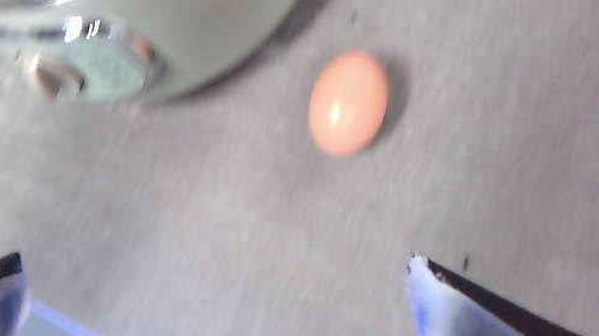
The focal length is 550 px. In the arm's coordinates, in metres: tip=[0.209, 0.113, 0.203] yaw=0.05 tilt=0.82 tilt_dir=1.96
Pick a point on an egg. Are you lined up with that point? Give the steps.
Egg: pixel (348, 101)
Spot straight below the gripper: (334, 334)
Offset right in the picture ≈ 0.023 m
Offset up in the picture ≈ 0.120 m
Picture right, in the arm's axes = (cos(yaw), sin(yaw)) = (cos(0.05), sin(0.05)) = (0.999, 0.050)
Picture up, in the arm's axes = (-sin(yaw), cos(yaw)) = (-0.050, 0.999)
Move = offset right × picture right + offset up × picture up = 0.023 × (0.999, 0.050) + 0.120 × (-0.050, 0.999) = (0.017, 0.121) m
New position = tip + move = (0.209, 0.113) + (0.017, 0.121) = (0.226, 0.234) m
Distance to move = √(0.017² + 0.121²) = 0.122 m
Lined up (within 0.02 m)? 0.122 ≥ 0.02, so no
